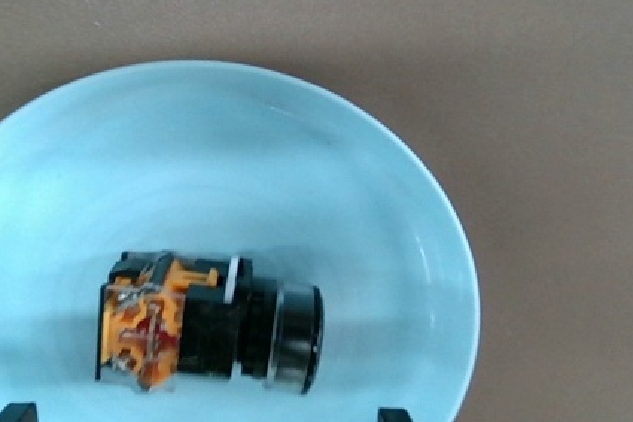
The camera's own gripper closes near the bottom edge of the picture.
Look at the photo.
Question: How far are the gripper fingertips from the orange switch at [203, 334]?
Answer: Close to 1.0 in.

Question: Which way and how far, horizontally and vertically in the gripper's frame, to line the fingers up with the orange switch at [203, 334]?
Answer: Move the gripper 0.1 in left and 0.8 in up.

